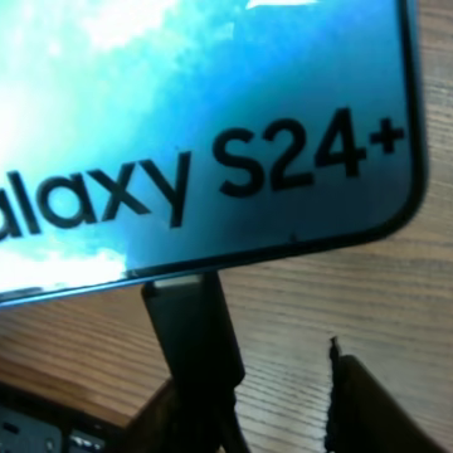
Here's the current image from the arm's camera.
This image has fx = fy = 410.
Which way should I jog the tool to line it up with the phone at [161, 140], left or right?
Left
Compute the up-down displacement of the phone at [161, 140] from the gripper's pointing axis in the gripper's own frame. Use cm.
6.0 cm up
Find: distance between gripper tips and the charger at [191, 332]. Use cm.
About 4.0 cm
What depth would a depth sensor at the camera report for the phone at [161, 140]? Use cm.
About 4.9 cm
